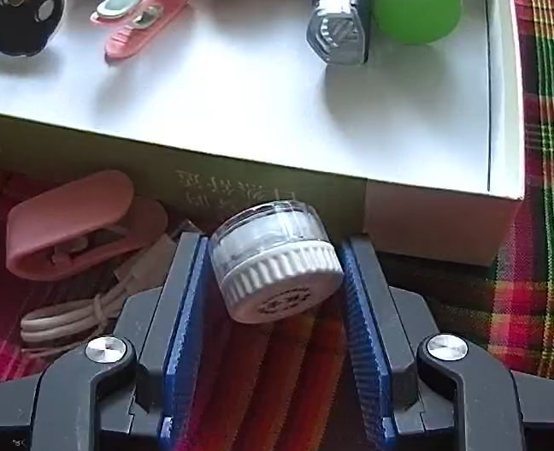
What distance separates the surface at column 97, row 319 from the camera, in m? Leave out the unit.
0.143
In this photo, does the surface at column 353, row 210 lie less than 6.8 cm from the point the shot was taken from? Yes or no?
No
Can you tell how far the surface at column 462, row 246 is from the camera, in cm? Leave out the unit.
13.3
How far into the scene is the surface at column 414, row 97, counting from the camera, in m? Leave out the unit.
0.174
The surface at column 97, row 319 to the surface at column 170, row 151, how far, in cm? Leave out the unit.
5.4
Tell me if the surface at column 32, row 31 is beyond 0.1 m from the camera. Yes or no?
Yes
